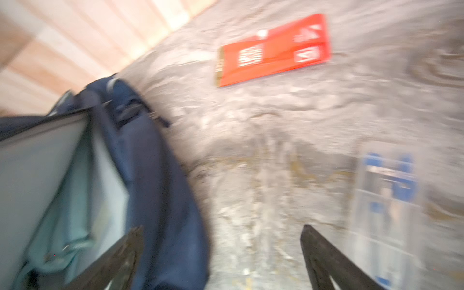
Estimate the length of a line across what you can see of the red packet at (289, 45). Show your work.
Physical size ≈ 16.4 cm
Edges: (218, 62), (328, 36)
Size in pixels = sqrt((328 - 218)^2 + (62 - 36)^2) = 113 px
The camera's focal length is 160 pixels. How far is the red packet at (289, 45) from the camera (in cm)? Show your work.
Distance = focal length * physical size / size in pixels = 160 * 16.4 / 113 = 23.2 cm
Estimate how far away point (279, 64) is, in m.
0.23
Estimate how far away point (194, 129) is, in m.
0.27
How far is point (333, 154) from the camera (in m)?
0.17
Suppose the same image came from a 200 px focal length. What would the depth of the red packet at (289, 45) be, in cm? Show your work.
Distance = focal length * physical size / size in pixels = 200 * 16.4 / 113 = 29.0 cm
